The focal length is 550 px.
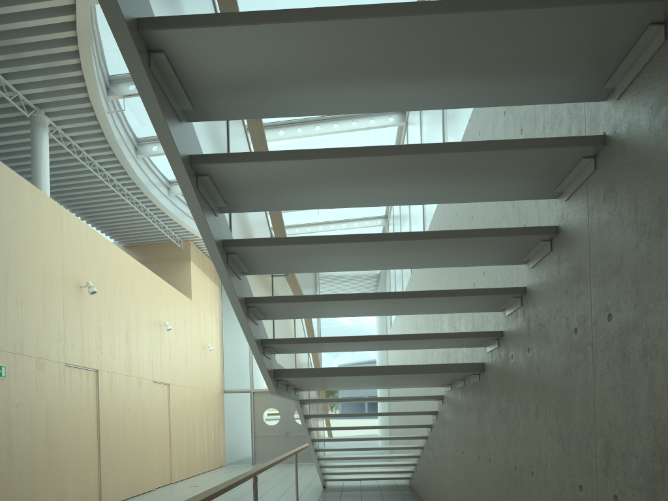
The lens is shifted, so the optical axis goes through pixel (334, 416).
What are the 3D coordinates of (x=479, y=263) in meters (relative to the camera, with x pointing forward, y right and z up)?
(2.92, 0.77, 0.80)

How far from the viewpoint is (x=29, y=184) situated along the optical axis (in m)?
6.54

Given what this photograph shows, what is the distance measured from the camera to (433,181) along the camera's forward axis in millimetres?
2257

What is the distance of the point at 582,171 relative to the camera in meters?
2.18

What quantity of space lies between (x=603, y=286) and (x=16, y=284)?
628 cm

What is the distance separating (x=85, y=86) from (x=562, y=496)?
7440 mm

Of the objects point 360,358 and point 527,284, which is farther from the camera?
point 360,358

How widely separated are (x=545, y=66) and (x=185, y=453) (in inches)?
445

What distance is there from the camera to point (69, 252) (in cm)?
742

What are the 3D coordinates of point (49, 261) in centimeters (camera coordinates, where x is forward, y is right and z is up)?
(693, -355, 194)

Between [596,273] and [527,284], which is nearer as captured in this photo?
[596,273]

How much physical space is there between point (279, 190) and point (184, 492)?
8158 mm

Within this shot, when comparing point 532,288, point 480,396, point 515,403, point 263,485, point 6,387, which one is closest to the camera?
point 532,288

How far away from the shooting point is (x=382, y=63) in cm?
174

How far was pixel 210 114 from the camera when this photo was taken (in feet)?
6.57

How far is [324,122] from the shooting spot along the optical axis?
9.04 meters

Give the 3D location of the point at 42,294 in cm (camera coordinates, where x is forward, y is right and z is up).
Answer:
(674, -355, 148)

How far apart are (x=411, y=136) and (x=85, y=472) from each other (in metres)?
6.90

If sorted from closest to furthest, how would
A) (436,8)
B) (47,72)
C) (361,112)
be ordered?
(436,8)
(361,112)
(47,72)

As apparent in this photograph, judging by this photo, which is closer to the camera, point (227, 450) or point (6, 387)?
point (6, 387)

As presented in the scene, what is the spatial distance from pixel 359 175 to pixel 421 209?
5.75 m

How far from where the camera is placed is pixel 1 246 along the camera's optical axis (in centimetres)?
599

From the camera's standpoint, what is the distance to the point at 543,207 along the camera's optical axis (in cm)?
266
